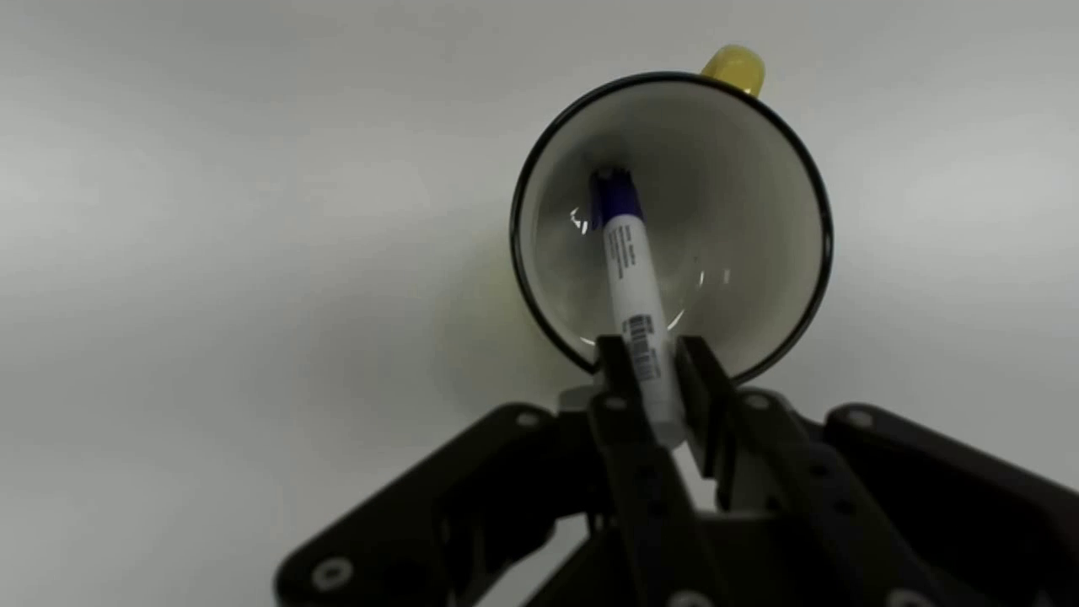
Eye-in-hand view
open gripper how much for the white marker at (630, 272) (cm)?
1.4 cm
